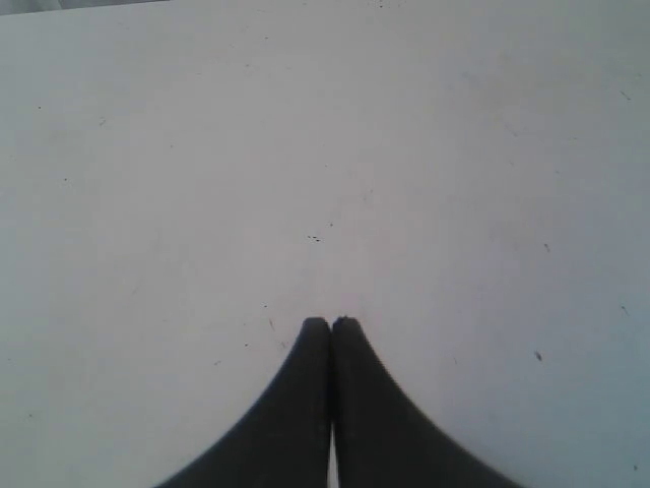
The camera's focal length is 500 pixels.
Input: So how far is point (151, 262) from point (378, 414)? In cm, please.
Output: 26.6
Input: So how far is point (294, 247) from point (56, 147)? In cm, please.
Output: 24.9
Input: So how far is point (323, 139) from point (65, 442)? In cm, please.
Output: 26.7
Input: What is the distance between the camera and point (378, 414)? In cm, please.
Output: 7.7
